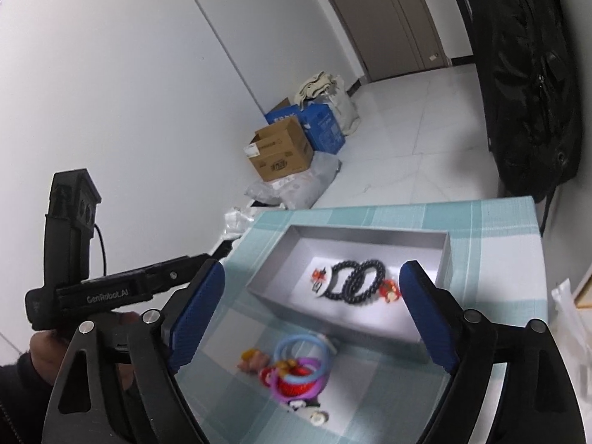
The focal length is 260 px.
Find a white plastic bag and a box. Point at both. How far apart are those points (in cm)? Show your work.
White plastic bag: at (298, 190), depth: about 114.0 cm
Box: at (280, 150), depth: about 117.3 cm
Difference in the image plane: about 21.0 cm
Depth difference = 117.3 - 114.0 = 3.3 cm
Total distance = sqrt(difference in the image plane^2 + depth difference^2) = sqrt(21.0^2 + 3.3^2) = 21.3 cm
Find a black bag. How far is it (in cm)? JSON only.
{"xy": [523, 151], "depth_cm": 30.2}
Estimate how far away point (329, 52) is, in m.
2.04
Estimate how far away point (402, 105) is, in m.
1.65
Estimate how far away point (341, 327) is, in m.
0.17
